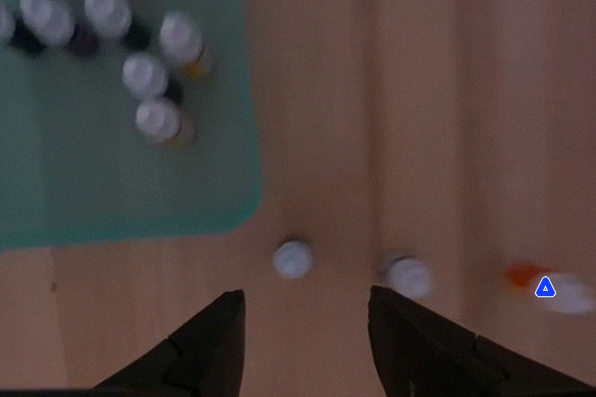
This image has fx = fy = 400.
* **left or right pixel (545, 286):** right
